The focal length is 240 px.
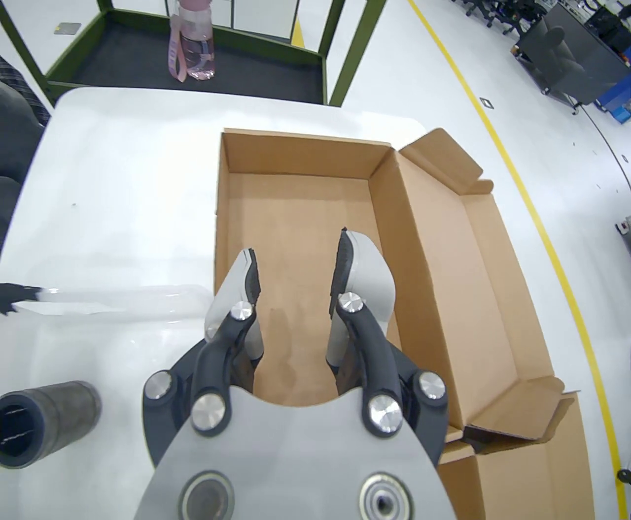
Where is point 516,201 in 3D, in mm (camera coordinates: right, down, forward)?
(1333, -310, 1395)

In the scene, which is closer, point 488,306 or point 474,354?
point 474,354

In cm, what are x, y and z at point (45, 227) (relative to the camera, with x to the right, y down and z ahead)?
(-29.6, -2.7, 25.0)

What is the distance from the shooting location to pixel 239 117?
0.353 meters

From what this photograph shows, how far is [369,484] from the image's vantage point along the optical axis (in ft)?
0.150

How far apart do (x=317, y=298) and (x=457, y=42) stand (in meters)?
3.184

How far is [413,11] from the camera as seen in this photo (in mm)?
2148

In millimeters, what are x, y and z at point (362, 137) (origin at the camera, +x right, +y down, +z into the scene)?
(94, -190, 390)

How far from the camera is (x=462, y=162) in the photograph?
343 mm

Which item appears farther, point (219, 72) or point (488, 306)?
point (219, 72)

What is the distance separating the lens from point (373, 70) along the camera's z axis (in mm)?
1543

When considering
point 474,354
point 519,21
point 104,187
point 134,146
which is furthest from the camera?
point 519,21

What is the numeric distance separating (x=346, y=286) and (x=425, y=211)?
238 mm

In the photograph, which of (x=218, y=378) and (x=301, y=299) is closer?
(x=218, y=378)

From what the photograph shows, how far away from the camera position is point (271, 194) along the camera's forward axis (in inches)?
12.34

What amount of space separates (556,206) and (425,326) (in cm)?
211.7

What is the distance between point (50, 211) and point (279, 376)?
1.057 ft

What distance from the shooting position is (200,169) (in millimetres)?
312

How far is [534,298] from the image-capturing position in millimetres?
1142

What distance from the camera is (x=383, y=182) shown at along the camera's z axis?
319 mm

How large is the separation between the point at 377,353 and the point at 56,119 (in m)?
0.477

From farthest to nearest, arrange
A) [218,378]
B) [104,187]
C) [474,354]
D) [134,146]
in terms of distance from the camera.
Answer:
[134,146]
[104,187]
[474,354]
[218,378]

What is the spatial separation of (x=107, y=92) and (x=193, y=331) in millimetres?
372
